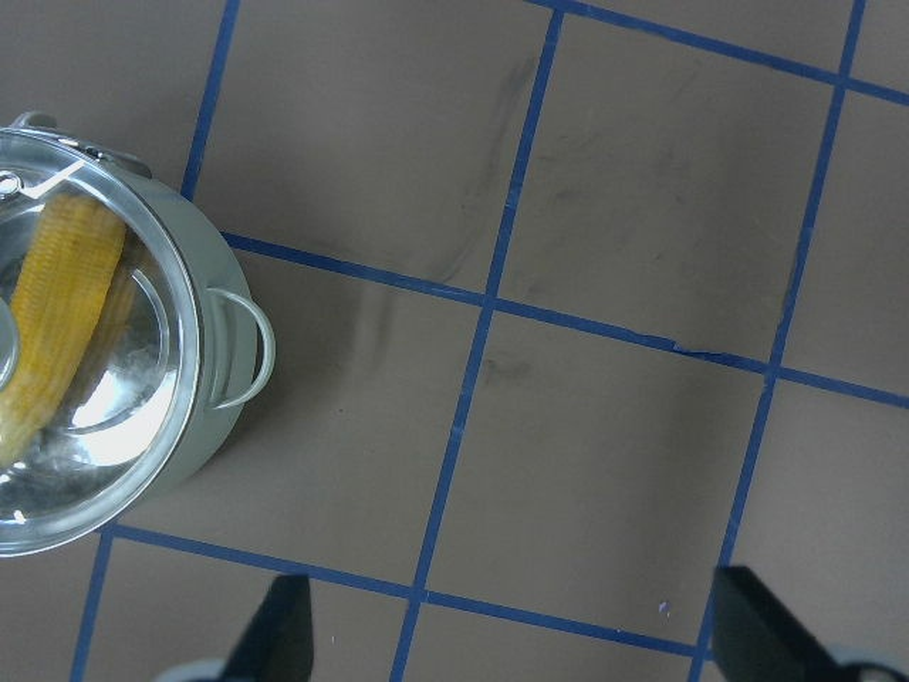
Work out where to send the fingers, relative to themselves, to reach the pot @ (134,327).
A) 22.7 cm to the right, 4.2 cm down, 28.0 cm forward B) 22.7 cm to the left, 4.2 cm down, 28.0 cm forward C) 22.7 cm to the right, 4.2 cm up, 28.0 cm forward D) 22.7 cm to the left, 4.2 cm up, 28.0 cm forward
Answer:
D
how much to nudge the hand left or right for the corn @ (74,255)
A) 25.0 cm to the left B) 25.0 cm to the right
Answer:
A
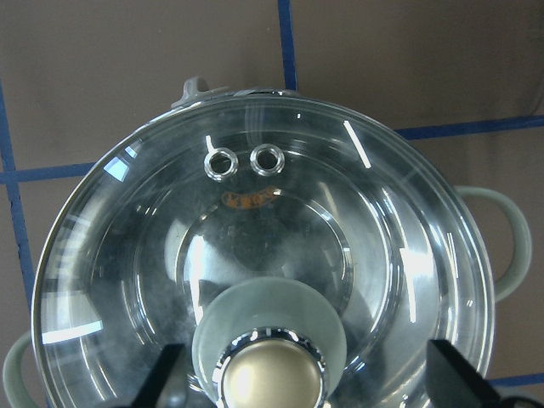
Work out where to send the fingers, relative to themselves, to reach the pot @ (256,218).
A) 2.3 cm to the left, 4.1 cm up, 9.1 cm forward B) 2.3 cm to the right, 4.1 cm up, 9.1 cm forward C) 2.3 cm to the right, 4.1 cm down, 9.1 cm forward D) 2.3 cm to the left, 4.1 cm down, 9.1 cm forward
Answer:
A
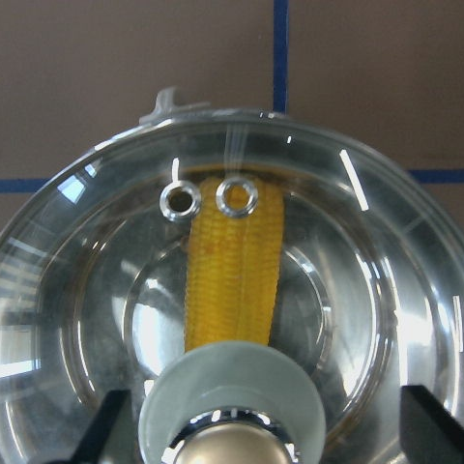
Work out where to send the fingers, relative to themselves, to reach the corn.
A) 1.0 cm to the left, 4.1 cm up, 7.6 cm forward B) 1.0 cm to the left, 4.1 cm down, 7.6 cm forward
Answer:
A
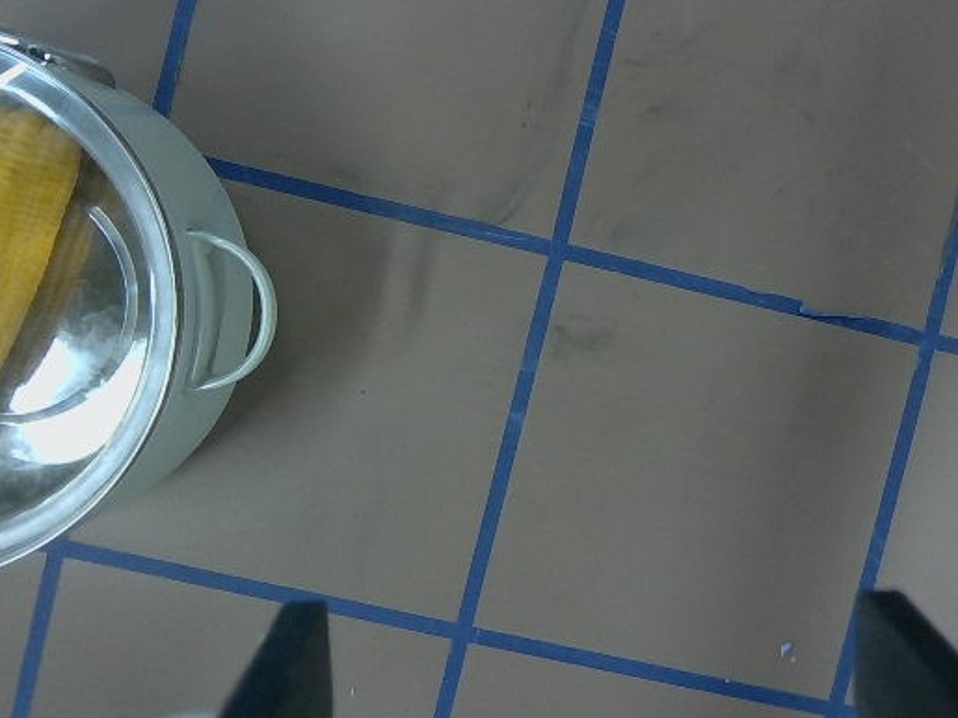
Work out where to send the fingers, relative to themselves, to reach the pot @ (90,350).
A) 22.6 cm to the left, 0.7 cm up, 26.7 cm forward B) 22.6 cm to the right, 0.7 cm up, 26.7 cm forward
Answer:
A
